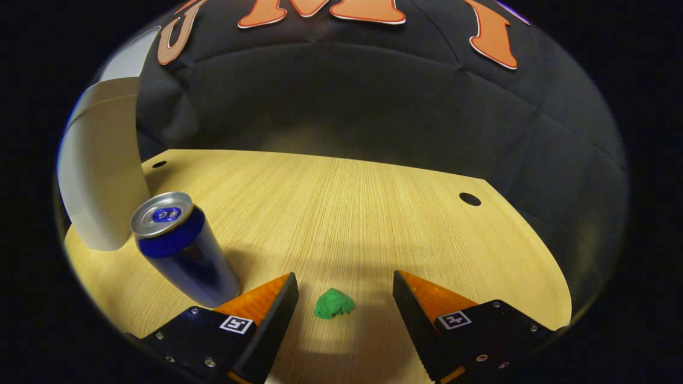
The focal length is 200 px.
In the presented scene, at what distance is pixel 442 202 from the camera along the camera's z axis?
1.166 feet

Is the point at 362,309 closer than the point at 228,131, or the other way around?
the point at 362,309

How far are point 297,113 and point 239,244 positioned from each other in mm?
351

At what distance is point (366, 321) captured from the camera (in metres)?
0.145

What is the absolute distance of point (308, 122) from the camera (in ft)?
1.407

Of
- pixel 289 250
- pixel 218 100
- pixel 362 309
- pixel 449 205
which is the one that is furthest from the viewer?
pixel 218 100

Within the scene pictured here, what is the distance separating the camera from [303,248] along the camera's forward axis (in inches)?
8.82

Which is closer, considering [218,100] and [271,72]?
[271,72]

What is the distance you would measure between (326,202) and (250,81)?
37.3cm

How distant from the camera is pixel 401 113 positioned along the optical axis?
39.3 cm

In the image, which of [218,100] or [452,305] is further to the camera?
[218,100]

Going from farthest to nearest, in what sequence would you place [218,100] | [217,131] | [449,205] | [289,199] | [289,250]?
[217,131]
[218,100]
[449,205]
[289,199]
[289,250]

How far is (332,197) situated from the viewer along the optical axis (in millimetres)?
333

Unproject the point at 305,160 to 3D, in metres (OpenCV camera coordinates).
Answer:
(-0.088, -0.088, 0.464)

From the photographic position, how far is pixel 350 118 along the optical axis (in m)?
0.417

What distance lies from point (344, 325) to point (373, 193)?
0.874ft

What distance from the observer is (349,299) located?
0.157m

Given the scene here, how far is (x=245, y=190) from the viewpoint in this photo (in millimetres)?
322

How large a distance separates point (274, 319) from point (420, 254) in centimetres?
20.7

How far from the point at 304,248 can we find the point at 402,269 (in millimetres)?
123

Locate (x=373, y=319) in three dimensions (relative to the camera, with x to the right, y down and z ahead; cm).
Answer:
(3.1, 13.9, 14.7)

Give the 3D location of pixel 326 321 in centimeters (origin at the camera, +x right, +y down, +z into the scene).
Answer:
(-1.4, 13.6, 14.2)

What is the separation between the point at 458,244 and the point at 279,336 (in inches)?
10.82
